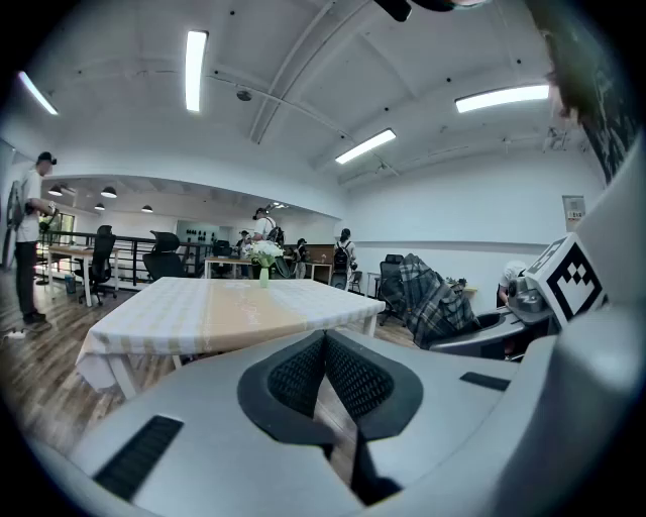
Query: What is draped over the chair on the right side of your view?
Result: A dark plaid cloth or garment.
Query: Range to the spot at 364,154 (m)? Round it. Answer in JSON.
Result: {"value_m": 2.9}
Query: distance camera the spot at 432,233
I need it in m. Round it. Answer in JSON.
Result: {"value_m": 2.6}
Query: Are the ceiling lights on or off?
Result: The ceiling lights are on.
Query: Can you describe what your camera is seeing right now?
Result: I see a bright, white-walled room with wood-look flooring, a cloth-covered table with flowers on it, office chairs and several people, with my gripper in the foreground.
